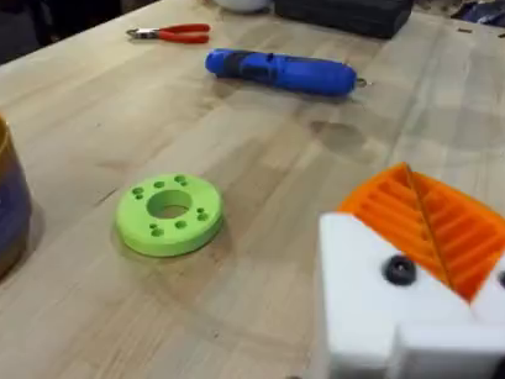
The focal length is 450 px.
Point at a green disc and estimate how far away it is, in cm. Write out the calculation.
Location: (169, 214)
Endpoints: (116, 215), (221, 215)
Size in pixels = 221 - 116 = 105 px
Actual size ≈ 8.6 cm
Depth = focal length × actual size / size in pixels = 450 × 8.6 / 105 = 36.9 cm
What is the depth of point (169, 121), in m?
0.533
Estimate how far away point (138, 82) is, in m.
0.608
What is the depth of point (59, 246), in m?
0.368
